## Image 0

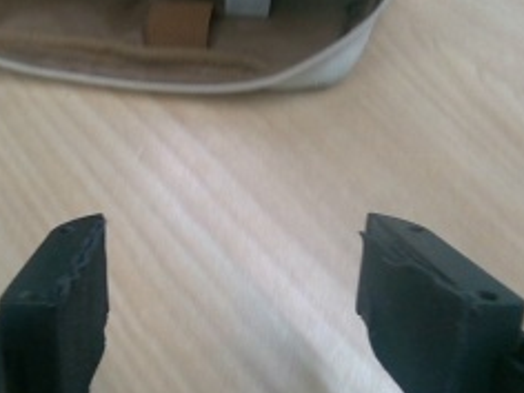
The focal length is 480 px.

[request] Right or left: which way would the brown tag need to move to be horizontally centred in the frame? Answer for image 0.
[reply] Right
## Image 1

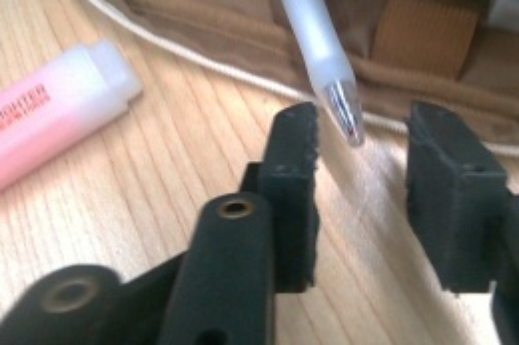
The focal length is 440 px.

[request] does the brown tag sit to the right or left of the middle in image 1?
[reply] Right
